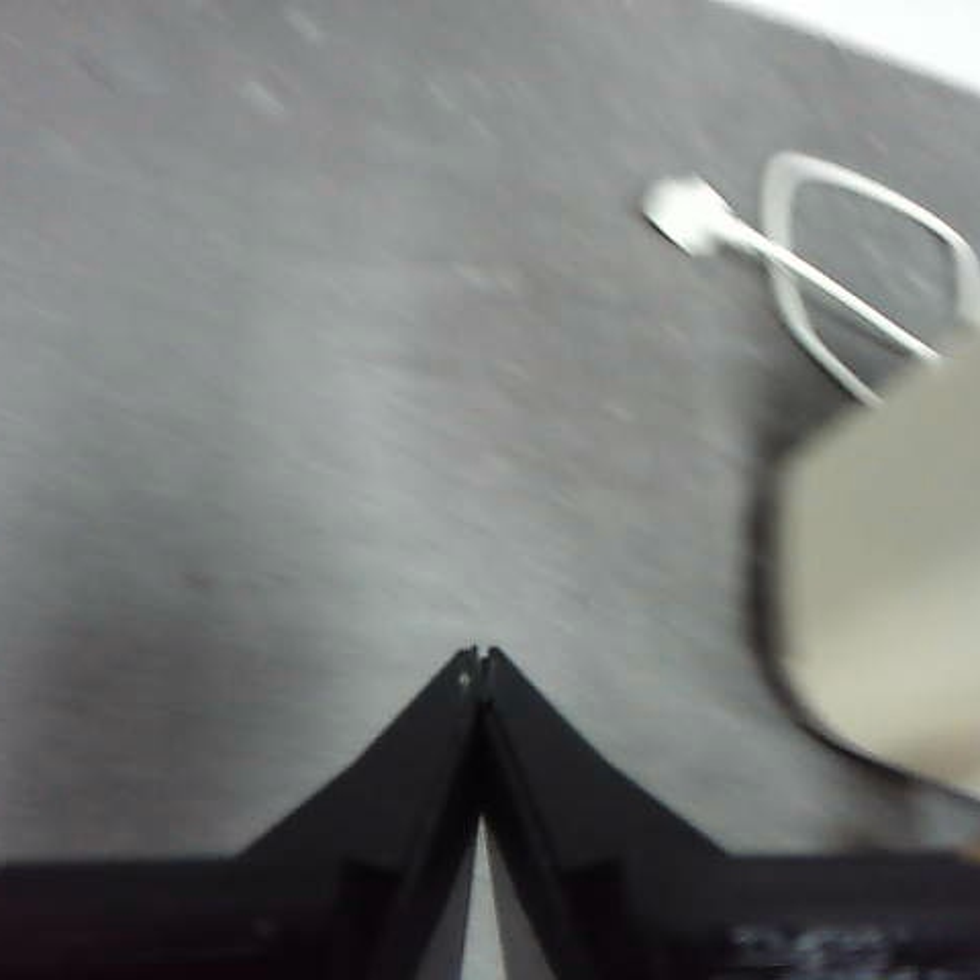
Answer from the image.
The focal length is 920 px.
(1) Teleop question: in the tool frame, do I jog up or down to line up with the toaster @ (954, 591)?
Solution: Down
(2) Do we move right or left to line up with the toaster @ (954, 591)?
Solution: Right
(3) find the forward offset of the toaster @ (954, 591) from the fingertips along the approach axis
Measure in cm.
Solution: 16.2 centimeters
